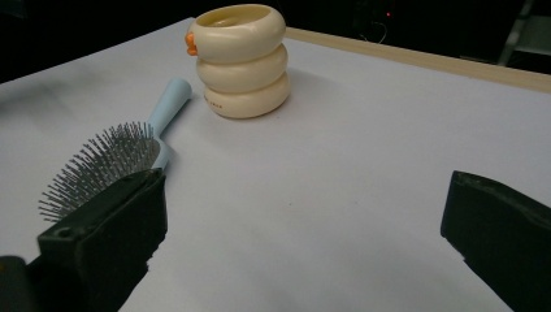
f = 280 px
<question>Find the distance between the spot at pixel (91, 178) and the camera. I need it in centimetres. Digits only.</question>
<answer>22.7</answer>
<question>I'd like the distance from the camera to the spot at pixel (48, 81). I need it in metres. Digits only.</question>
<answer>0.476</answer>
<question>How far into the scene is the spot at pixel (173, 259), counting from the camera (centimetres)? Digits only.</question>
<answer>19.9</answer>
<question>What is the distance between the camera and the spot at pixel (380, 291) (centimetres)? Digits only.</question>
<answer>16.7</answer>
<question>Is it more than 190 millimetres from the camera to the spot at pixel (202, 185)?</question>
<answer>yep</answer>
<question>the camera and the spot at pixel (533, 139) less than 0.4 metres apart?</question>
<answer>yep</answer>
